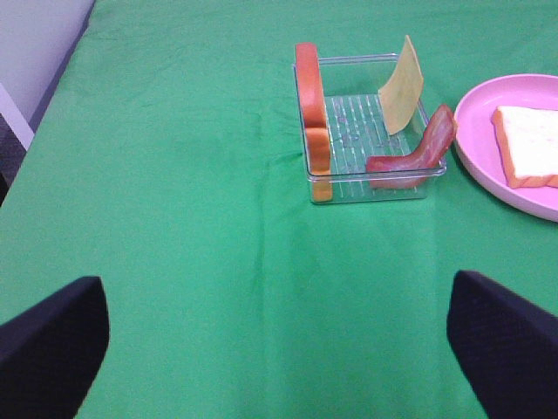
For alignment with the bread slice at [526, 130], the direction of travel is right.
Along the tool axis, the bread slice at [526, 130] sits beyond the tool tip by 34.7 centimetres.
